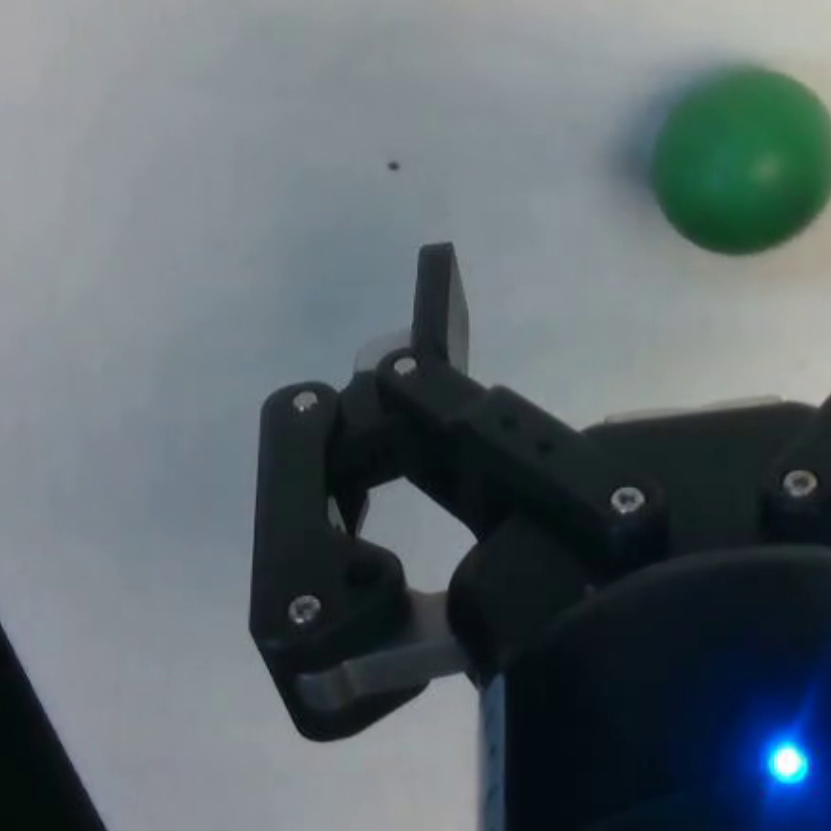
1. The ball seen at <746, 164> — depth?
approx. 9.7 in
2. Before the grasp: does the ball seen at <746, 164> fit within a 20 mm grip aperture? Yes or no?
no
